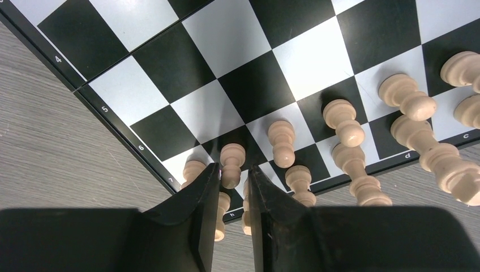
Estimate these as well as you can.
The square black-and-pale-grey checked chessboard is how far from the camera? 12.6 cm
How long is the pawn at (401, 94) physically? 2.8 cm
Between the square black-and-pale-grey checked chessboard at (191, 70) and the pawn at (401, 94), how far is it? 10.3 cm
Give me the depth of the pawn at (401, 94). 11.4 cm
